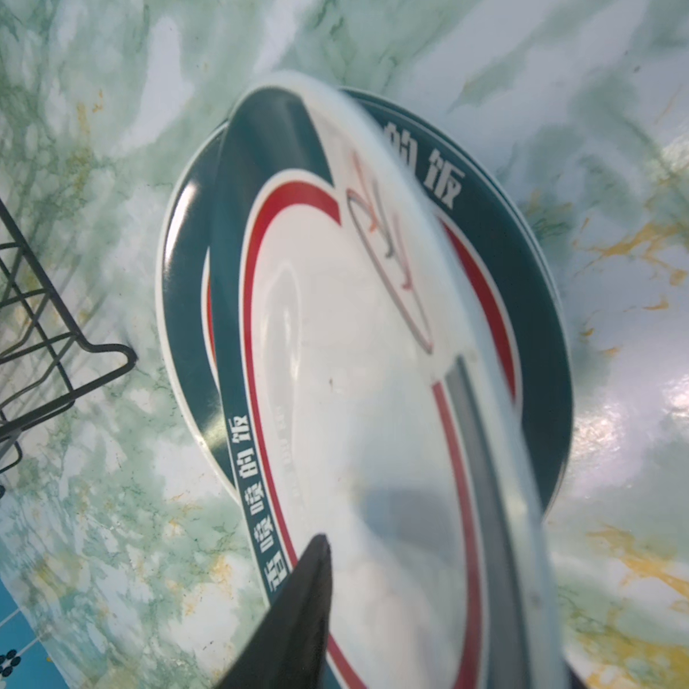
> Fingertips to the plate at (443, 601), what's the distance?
roughly 1.9 cm
